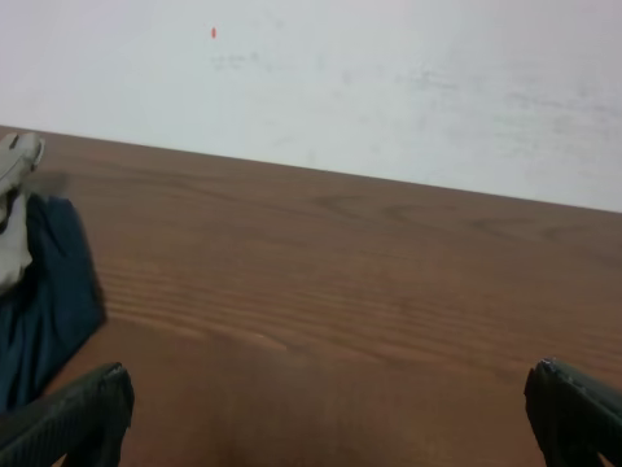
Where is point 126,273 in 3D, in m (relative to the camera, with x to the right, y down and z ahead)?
(-0.164, 0.035, 0.380)

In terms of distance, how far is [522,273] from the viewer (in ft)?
1.45

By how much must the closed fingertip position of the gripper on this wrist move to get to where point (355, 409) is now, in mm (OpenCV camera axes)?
(27, 84, 186)

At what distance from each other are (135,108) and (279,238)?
319 mm

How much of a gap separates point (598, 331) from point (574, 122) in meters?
0.31

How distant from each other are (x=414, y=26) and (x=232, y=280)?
1.231 ft

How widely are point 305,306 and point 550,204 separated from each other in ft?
1.45

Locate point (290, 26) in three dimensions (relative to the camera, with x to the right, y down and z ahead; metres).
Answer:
(-0.025, -0.257, 0.524)

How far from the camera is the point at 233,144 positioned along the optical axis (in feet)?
2.02

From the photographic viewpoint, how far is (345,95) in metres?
0.56

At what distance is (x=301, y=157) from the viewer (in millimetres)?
614

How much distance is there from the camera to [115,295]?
13.96 inches

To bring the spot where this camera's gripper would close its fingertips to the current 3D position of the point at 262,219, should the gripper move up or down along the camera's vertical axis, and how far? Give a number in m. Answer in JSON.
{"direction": "up", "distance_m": 0.049}

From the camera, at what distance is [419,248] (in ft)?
1.51

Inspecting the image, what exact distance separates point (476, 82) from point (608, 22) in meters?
0.16

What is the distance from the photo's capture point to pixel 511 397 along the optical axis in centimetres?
29.9

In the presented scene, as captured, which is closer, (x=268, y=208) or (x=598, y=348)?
(x=598, y=348)

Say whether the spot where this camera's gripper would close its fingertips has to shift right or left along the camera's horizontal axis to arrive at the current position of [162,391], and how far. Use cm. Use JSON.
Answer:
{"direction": "left", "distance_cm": 10.1}

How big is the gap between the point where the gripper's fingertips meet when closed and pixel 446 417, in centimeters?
22.5

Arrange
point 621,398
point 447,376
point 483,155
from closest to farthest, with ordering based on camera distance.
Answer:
point 621,398, point 447,376, point 483,155

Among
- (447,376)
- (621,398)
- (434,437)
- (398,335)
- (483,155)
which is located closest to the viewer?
(621,398)

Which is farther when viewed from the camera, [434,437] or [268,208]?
[268,208]

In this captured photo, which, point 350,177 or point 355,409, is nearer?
point 355,409

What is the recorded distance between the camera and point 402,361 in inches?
12.61

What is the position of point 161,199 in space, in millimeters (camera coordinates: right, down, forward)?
(-174, -40, 500)

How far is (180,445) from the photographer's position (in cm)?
25.0

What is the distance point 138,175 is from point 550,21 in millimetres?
540
